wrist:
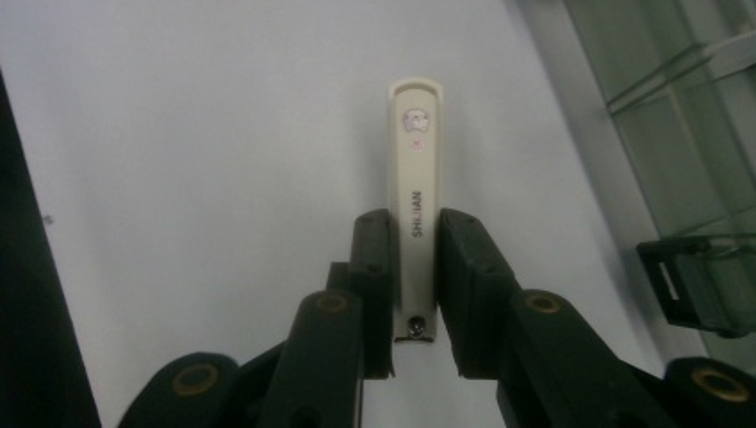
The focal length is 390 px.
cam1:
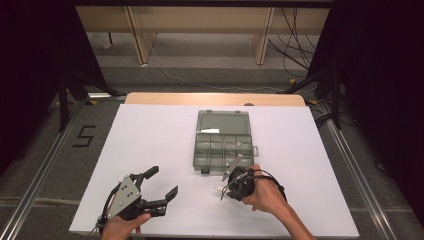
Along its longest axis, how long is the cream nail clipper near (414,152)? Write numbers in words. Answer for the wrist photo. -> six centimetres
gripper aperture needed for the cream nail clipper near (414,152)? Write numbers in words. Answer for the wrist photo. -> one centimetre
